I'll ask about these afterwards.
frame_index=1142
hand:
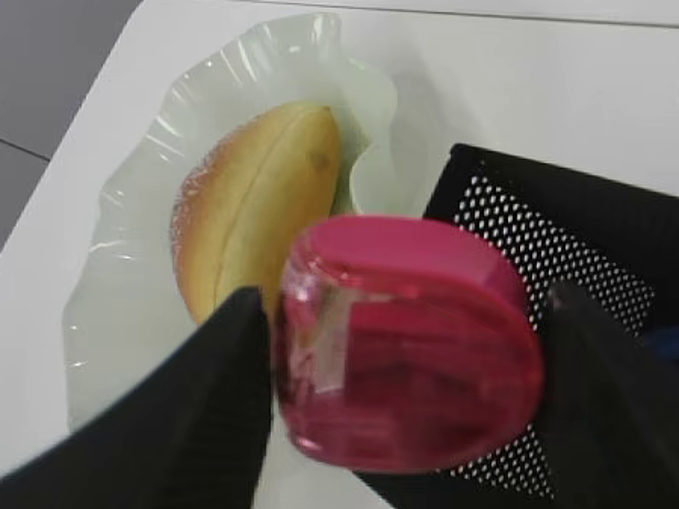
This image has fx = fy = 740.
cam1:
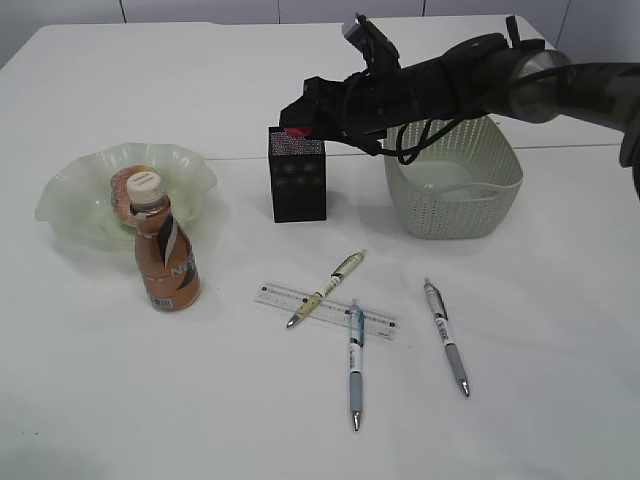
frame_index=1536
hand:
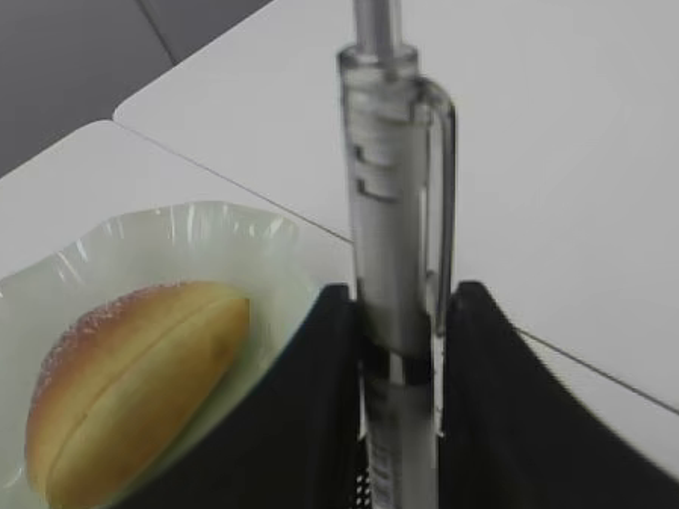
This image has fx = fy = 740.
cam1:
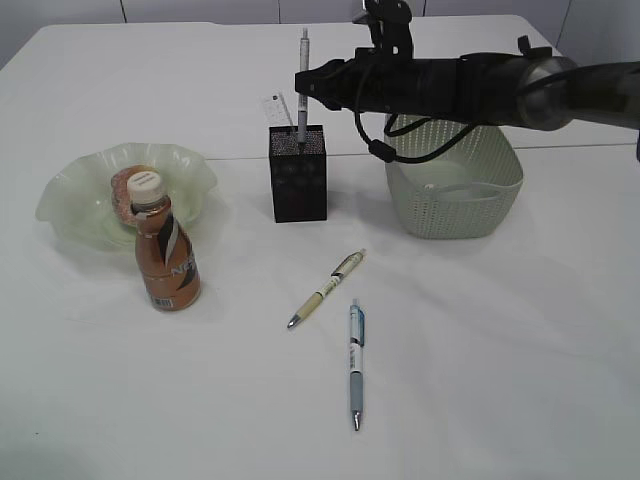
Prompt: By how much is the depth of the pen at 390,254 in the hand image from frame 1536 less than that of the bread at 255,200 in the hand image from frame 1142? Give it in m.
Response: 0.224 m.

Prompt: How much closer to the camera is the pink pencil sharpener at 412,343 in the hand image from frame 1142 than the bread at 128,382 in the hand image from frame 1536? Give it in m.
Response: 0.214 m.

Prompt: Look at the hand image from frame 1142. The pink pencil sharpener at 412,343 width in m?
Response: Approximately 0.039 m.

